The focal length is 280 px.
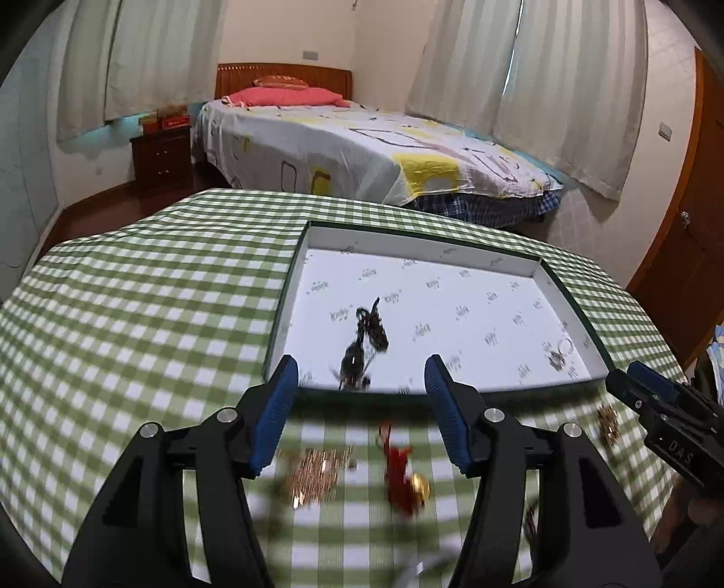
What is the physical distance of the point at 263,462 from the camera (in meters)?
0.067

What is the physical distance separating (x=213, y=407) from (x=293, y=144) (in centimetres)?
76.6

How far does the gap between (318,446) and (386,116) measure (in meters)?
1.732

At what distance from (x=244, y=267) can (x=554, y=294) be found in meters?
0.385

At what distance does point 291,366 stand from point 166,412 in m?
0.125

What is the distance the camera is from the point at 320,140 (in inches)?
25.05

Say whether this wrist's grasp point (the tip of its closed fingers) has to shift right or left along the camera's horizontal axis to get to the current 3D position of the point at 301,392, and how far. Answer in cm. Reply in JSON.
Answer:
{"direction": "left", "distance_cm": 3.6}

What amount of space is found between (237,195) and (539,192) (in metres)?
1.302

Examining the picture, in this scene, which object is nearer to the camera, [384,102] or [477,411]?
[477,411]

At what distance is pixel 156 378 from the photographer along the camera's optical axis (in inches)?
6.44

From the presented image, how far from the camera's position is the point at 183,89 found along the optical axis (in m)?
1.331

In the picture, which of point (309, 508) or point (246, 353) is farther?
point (246, 353)

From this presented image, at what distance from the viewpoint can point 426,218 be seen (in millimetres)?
493

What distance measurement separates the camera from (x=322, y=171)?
65.4 cm

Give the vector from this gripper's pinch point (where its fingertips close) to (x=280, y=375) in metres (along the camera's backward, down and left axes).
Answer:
(0.031, -0.003, 0.031)

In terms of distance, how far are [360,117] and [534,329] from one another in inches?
49.73

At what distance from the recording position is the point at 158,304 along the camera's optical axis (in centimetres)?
21.8

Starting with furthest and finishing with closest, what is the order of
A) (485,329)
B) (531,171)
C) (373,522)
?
(531,171)
(485,329)
(373,522)

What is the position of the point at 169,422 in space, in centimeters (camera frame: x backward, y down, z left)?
(-14.2, 8.9, 13.2)

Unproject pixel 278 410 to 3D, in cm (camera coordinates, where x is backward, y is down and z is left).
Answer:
(-8.9, 4.2, 2.9)

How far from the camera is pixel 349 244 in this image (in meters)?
0.324

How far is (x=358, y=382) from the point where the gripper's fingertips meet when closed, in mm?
73

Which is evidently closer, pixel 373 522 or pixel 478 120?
pixel 373 522

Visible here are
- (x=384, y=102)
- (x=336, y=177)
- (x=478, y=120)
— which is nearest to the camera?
(x=336, y=177)

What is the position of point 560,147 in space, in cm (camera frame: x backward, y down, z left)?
(-112.7, -82.4, -113.0)

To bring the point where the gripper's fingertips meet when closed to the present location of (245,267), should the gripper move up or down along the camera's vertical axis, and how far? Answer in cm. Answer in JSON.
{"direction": "up", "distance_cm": 6.2}

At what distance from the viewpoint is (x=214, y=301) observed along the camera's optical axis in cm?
23.7
